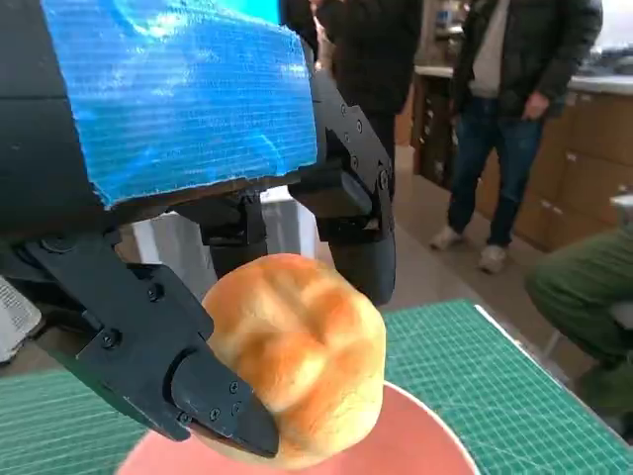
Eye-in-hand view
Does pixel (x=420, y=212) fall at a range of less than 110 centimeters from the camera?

no

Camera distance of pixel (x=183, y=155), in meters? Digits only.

0.064

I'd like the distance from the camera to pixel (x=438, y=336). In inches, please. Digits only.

17.4

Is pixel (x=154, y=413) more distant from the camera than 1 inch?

yes

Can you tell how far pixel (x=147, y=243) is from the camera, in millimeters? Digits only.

1364

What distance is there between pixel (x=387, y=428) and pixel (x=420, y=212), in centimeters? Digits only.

253.4

